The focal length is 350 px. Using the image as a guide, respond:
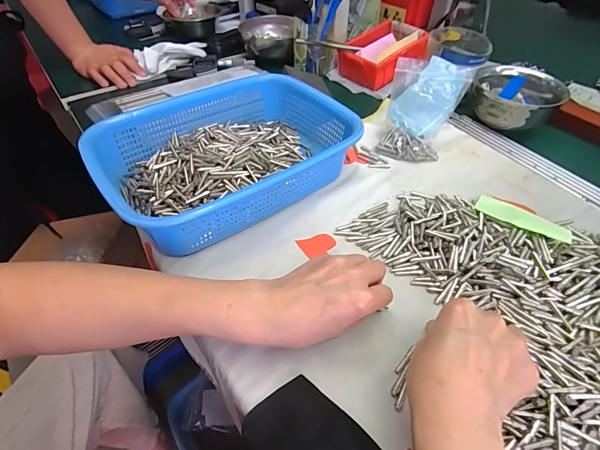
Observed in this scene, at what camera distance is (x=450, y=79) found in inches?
17.37

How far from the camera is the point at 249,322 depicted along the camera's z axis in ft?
0.841

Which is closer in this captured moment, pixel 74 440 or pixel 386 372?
pixel 386 372

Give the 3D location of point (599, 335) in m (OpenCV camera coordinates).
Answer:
(0.261, 0.096, 0.308)

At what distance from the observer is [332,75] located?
648 millimetres

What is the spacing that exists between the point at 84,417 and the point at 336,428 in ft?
1.552

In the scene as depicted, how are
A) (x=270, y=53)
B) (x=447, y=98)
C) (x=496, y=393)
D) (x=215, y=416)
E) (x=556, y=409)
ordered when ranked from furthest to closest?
(x=215, y=416) → (x=270, y=53) → (x=447, y=98) → (x=556, y=409) → (x=496, y=393)

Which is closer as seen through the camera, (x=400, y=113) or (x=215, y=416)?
(x=400, y=113)

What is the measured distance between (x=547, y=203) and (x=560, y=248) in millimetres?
93

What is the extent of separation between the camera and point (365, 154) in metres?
0.494

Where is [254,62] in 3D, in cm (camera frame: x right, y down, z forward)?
(-8.7, -31.3, 67.6)

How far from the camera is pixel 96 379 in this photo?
0.592m

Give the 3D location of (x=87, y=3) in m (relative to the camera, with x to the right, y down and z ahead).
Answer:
(-0.628, -0.653, 1.039)

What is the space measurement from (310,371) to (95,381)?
48.7 centimetres

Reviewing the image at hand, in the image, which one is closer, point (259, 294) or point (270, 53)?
point (259, 294)

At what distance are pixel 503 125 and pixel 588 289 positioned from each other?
275 mm

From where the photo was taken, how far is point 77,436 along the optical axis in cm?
50.8

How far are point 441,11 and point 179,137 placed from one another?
647mm

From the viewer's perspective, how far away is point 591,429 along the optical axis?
0.833 feet

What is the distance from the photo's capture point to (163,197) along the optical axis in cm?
40.1

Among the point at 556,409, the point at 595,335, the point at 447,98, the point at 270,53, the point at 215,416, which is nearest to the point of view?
the point at 556,409

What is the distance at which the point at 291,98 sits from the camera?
0.499 metres

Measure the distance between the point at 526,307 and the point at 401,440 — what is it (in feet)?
0.547
